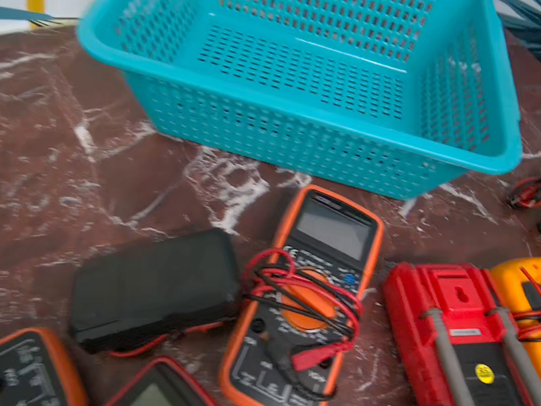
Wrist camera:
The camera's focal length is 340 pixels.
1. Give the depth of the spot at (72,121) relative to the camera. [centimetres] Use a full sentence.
Judging by eye, the spot at (72,121) is 34.8 centimetres from the camera.
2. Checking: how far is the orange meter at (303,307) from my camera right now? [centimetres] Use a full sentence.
In camera coordinates, the orange meter at (303,307) has a depth of 24.0 centimetres.
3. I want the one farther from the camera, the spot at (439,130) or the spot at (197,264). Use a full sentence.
In this photo, of the spot at (439,130) and the spot at (197,264), the more distant one is the spot at (439,130).
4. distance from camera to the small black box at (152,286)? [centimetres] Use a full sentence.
From where the picture was taken, the small black box at (152,286) is about 23.5 centimetres away.
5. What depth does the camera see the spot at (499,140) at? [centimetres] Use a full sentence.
The distance from the camera to the spot at (499,140) is 28.3 centimetres.
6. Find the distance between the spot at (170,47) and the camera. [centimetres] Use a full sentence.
The photo places the spot at (170,47) at a depth of 37.8 centimetres.
